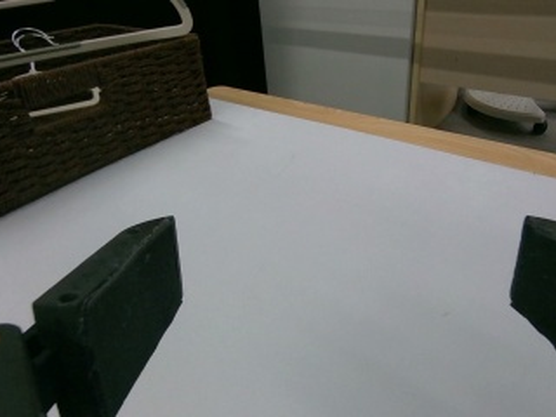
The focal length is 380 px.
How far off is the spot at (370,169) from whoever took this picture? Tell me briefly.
Looks like 414mm.
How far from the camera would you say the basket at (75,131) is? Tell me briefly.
Roughly 449mm from the viewpoint.
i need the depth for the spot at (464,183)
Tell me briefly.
Estimated at 369mm.
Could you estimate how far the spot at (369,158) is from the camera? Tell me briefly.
The camera is 433mm from the spot at (369,158).
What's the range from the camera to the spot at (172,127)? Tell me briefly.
Approximately 538mm.
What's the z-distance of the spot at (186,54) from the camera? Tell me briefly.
The depth is 516mm.
